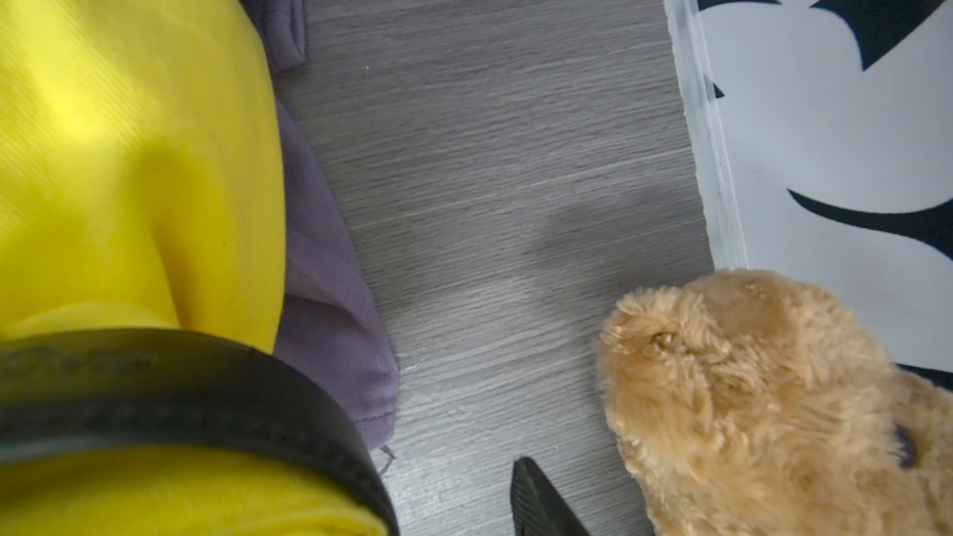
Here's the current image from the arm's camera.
Along the tool axis, the cloth at (x=84, y=146) sits beyond the tool tip by twenty-one millimetres.
To center the cloth at (x=84, y=146) on the tool axis, the gripper moves eighty-two millimetres left and seventy-six millimetres up.
For the fingertips to be even with the tan plush toy at (x=766, y=419), the arm must advance twenty-one millimetres.
The horizontal offset in the image from the tool tip to the tan plush toy at (x=766, y=419) is one hundred eight millimetres right.
